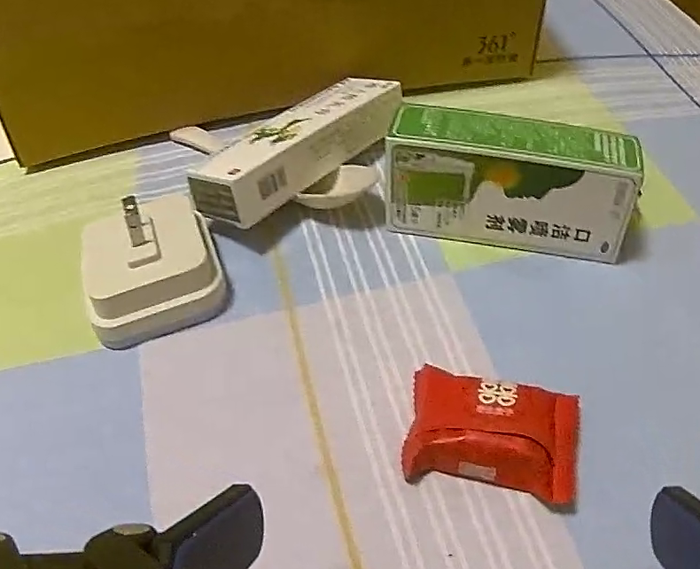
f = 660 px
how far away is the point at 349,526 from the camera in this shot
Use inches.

9.0 in

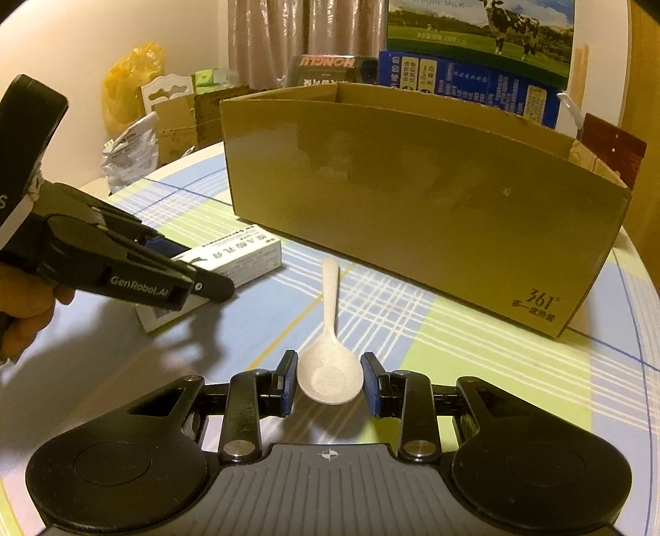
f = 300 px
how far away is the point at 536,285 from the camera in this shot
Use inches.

7.2 in

